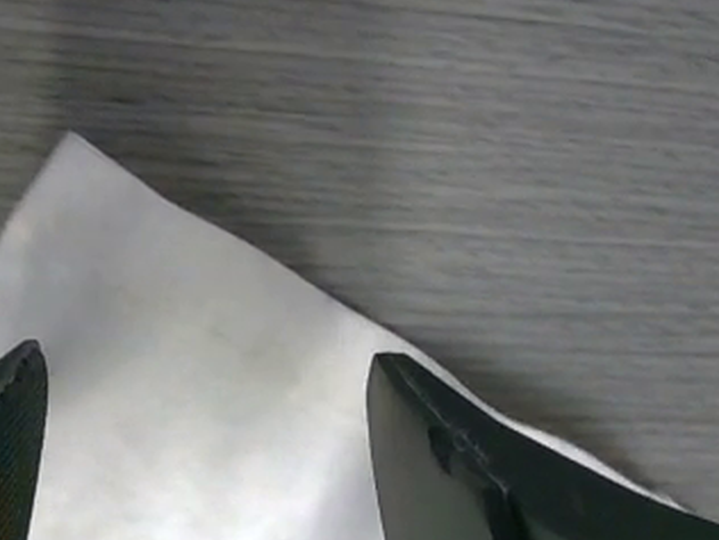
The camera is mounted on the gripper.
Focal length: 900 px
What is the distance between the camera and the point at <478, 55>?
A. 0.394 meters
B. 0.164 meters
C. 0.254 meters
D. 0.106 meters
B.
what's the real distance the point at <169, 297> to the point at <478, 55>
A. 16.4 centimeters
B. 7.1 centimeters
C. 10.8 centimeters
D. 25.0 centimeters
B.
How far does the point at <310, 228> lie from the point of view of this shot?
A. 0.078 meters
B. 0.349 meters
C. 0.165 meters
C.
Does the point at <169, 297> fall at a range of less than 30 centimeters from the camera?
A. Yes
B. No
A.
